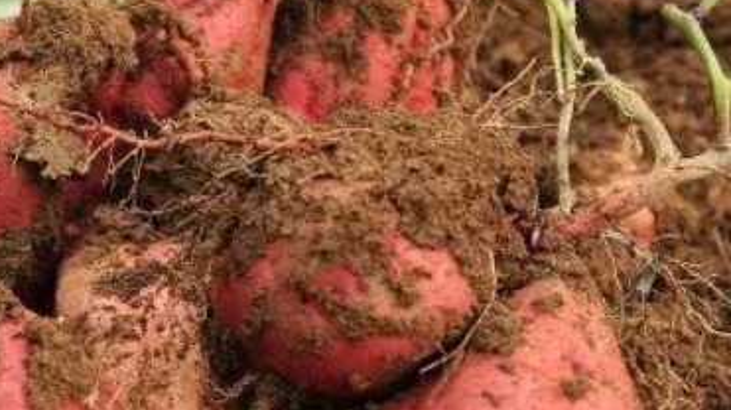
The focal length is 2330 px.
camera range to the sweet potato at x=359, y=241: 30.4 inches
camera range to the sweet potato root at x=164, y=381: 32.5 inches
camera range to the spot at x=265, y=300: 30.8 inches
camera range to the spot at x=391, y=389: 31.0 inches
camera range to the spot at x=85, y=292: 33.7 inches
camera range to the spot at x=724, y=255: 38.2 inches
